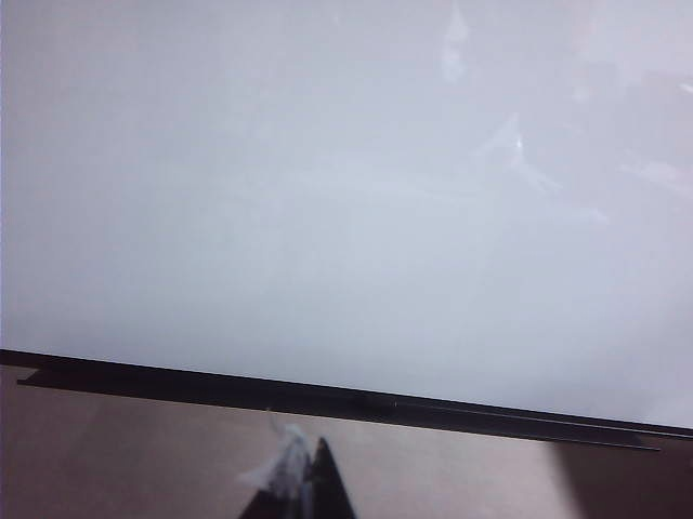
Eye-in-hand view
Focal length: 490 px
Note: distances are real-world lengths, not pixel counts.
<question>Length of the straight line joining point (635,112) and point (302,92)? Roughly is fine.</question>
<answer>0.26 m</answer>
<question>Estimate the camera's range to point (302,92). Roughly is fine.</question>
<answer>0.37 m</answer>
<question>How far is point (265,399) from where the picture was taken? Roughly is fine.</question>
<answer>0.47 m</answer>
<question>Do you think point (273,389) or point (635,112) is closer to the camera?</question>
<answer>Point (635,112)</answer>
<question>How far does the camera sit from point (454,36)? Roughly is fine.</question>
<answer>0.36 m</answer>
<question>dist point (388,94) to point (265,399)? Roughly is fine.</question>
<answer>0.30 m</answer>
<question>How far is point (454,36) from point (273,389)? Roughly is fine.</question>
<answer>0.35 m</answer>
